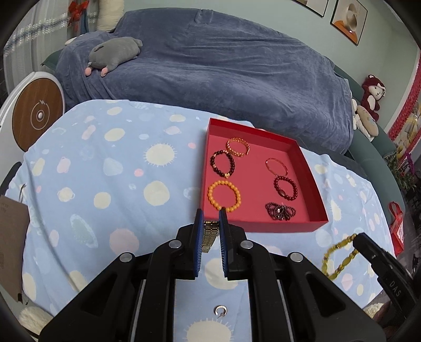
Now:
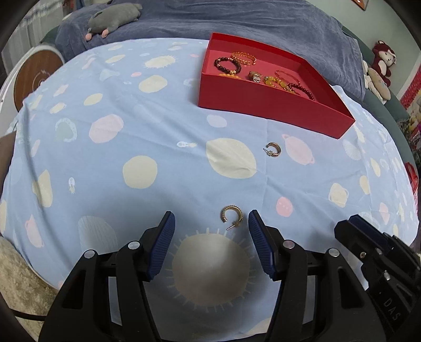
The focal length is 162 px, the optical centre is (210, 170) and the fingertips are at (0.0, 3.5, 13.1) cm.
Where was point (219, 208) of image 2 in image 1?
[213, 307]
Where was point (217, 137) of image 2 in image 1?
[211, 258]
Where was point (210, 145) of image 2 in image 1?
[207, 268]
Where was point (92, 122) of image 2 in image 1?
[109, 233]
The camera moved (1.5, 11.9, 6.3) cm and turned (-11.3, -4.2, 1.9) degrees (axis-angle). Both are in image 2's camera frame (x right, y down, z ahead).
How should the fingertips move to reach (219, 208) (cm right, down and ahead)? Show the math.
Same point in image 1: (213, 307)
Lens distortion: too large to triangulate
Depth ≈ 13.2 cm
Right of the camera = (x − centre x) × depth / focal length = (219 − 210) × 13.2 / 162 = 0.7 cm
Down from the camera = (y − centre y) × depth / focal length = (208 − 170) × 13.2 / 162 = 3.1 cm
Offset = (right, down, depth) − fingertips = (0.7, 3.1, 13.2) − (0.0, 3.5, 13.1) = (0.7, -0.4, 0.1) cm
Is that point where the fingertips would close? yes
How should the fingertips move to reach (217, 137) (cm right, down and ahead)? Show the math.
Same point in image 1: (211, 258)
Lens distortion: too large to triangulate
Depth ≈ 16.8 cm
Right of the camera = (x − centre x) × depth / focal length = (217 − 210) × 16.8 / 162 = 0.7 cm
Down from the camera = (y − centre y) × depth / focal length = (137 − 170) × 16.8 / 162 = -3.4 cm
Offset = (right, down, depth) − fingertips = (0.7, -3.4, 16.8) − (0.0, 3.5, 13.1) = (0.7, -6.9, 3.7) cm
Is that point where the fingertips would close? no
